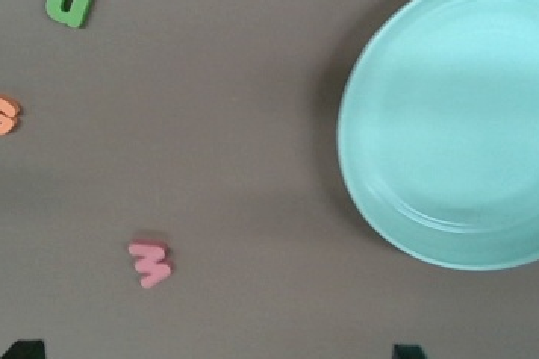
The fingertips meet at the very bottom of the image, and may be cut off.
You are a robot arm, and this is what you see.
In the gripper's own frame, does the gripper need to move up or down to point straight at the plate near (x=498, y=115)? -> Up.
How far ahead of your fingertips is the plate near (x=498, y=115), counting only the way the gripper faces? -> 22.5 centimetres.
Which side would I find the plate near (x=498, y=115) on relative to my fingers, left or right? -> Right.
